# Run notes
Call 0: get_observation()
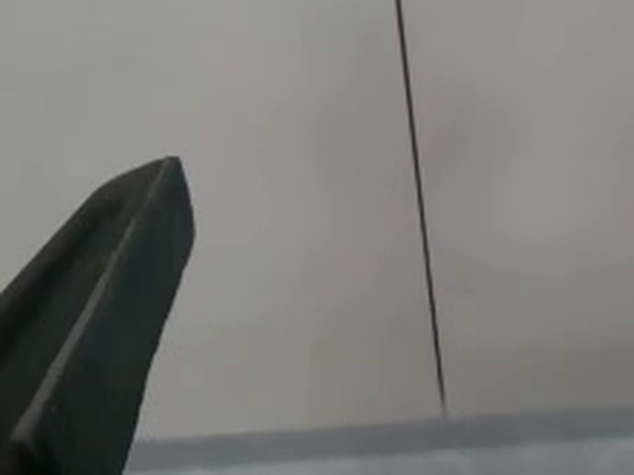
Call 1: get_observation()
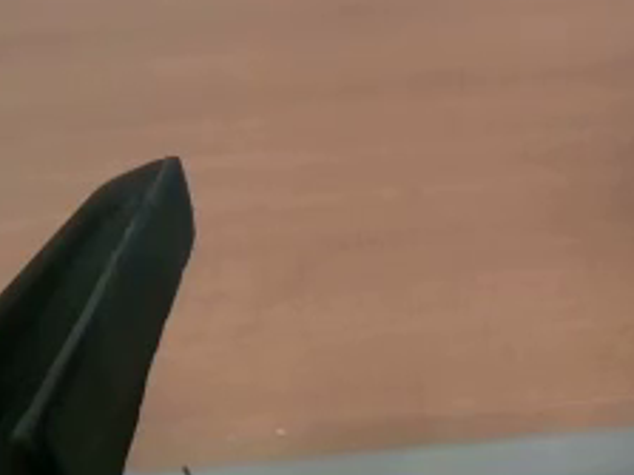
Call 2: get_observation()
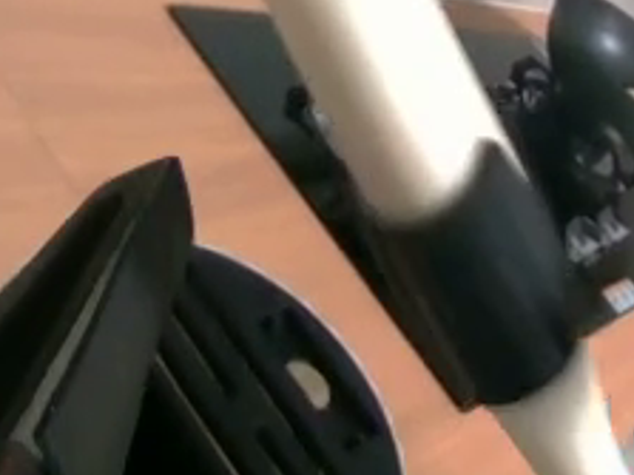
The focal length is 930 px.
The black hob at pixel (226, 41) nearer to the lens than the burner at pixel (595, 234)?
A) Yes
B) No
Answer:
A
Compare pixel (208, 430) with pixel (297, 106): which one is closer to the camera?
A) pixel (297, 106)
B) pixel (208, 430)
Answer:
B
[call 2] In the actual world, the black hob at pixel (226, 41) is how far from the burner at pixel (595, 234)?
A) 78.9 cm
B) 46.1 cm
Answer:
B
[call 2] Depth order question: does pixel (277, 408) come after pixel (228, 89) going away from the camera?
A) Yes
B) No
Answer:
B
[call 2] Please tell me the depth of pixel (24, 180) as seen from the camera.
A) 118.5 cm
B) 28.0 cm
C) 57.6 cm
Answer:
C
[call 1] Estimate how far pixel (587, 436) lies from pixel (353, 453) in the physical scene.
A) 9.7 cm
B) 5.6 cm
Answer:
A
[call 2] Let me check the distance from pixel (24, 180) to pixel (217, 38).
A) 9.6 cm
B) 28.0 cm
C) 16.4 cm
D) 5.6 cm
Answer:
B
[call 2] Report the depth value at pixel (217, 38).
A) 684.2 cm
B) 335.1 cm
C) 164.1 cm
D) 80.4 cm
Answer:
D
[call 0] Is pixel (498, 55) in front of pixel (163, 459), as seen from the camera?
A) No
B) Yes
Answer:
B
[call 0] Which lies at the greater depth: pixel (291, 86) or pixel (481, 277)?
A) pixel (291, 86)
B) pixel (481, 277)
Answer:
B
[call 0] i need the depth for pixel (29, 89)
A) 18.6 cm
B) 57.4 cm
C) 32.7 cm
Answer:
B
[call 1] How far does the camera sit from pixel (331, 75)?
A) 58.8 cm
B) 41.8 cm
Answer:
A
